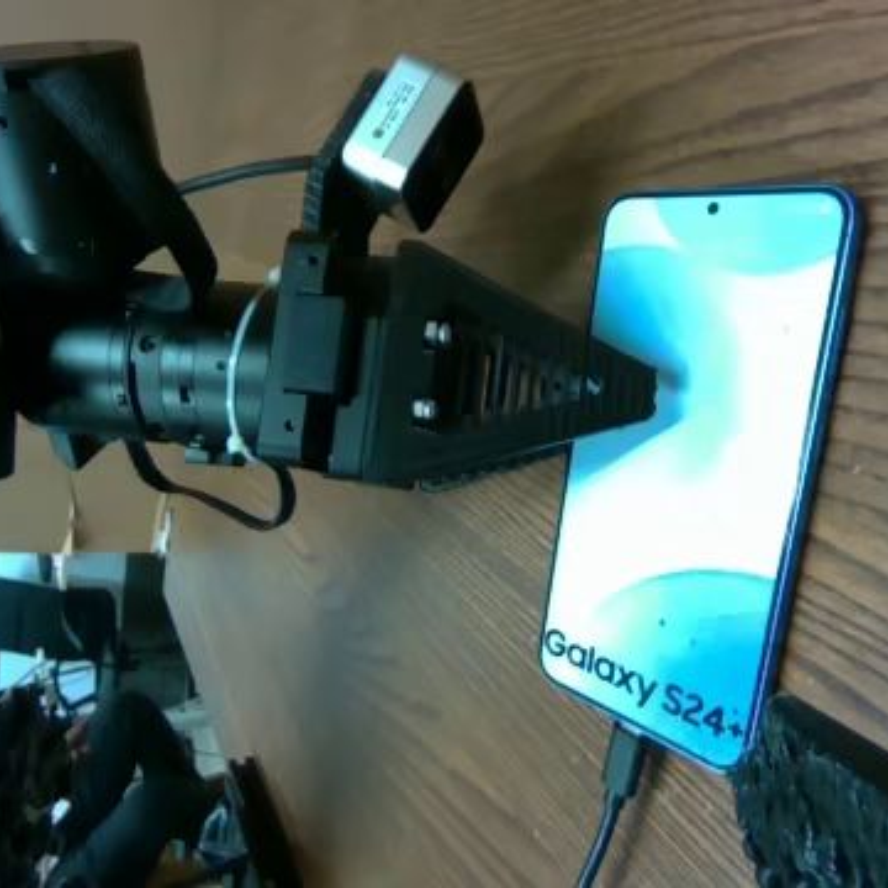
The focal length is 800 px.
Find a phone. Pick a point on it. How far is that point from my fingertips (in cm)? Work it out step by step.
Where the fingertips would meet: at (413, 734), depth ≈ 9.5 cm
Phone: at (726, 262), depth ≈ 22.6 cm
Forward = object depth - fingertip depth = 22.6 - 9.5 = 13.1 cm
Right of the fingertips ≈ 8.8 cm
Down from the fingertips ≈ -8.5 cm
Distance = sqrt(forward^2 + right^2 + down^2) = sqrt(13.1^2 + 8.8^2 + (-8.5)^2) = 17.9 cm
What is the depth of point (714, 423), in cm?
22.8
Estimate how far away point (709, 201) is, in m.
0.23
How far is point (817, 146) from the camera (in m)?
0.21
